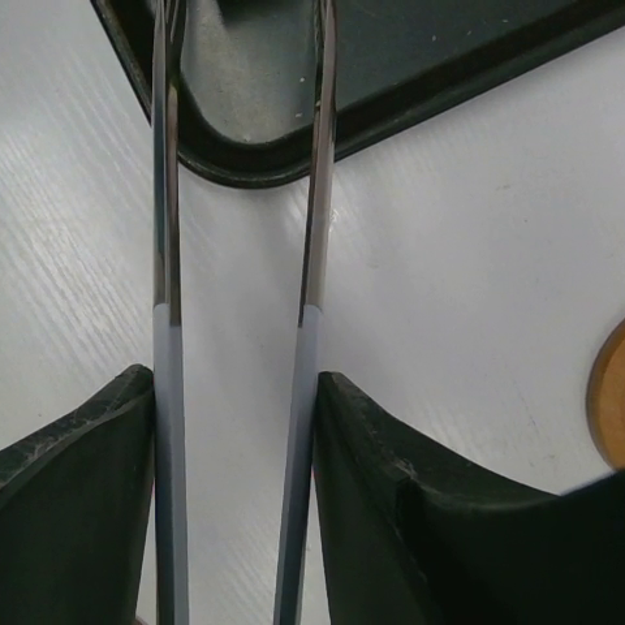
Which lateral direction should the black tray at (x=430, y=51) be displaced in so that it is horizontally centred in the frame, the camera remaining stationary?
A. right
B. left
B.

If we drive the gripper forward 8.8 centimeters, do the fingertips go past the point where they'd be even with the black tray at (x=430, y=51)?
A. No
B. Yes
A.

